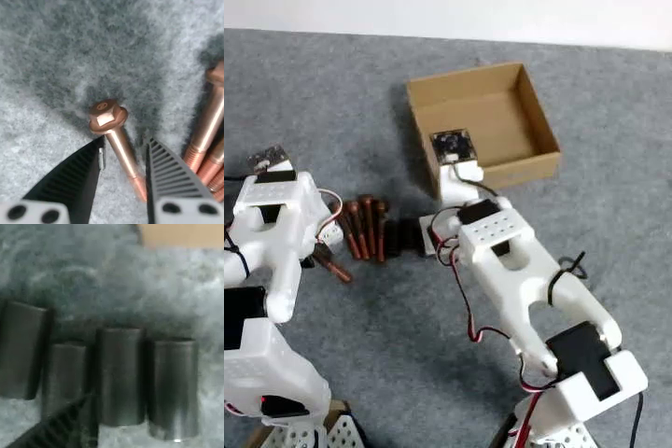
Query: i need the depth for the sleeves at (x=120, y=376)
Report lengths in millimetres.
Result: Roughly 125 mm from the viewpoint.
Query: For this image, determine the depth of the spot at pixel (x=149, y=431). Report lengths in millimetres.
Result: The spot at pixel (x=149, y=431) sits about 131 mm away.
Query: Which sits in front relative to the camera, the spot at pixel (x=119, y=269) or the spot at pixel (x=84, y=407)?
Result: Pretty sure it's the spot at pixel (x=84, y=407).
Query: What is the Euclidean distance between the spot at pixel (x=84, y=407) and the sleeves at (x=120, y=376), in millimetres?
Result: Close to 18 mm.
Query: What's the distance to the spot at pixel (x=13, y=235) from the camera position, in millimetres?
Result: Depth: 141 mm.
